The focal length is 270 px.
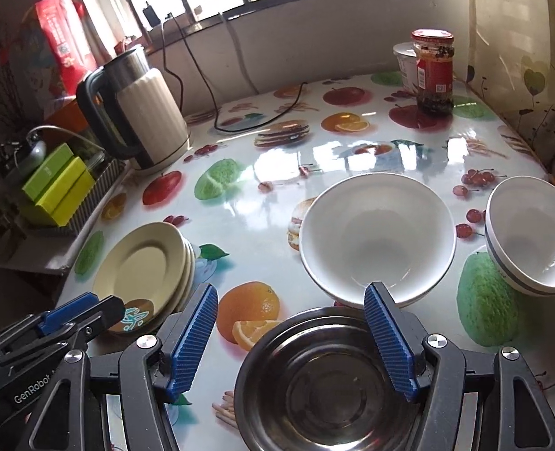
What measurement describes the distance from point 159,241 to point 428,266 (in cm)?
28.8

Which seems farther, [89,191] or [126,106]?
[89,191]

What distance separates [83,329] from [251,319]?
0.153 m

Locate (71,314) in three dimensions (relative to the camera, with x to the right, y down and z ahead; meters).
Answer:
(-0.154, 0.067, 0.151)

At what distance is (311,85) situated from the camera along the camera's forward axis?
1.815ft

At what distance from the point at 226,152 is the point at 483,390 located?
0.461 meters

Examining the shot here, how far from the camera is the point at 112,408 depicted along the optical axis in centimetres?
20.4

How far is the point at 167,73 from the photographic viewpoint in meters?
0.583

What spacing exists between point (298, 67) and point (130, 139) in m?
0.407

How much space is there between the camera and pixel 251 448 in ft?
0.441

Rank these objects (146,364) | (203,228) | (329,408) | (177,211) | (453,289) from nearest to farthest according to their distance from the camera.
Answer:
(146,364)
(329,408)
(453,289)
(203,228)
(177,211)

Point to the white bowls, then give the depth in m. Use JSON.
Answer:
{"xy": [378, 238], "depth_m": 0.212}

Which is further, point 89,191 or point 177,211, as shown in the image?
point 89,191

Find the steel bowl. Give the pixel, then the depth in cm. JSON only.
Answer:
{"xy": [325, 396], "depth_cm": 17.7}

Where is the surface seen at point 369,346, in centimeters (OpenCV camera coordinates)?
(6.5, 8.7, 17.2)

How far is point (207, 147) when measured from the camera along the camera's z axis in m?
0.490

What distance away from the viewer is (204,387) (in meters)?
0.209

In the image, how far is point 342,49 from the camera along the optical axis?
50.9cm

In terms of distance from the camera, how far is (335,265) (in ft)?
0.664

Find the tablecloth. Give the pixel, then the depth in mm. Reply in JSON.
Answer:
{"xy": [272, 198], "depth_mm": 340}
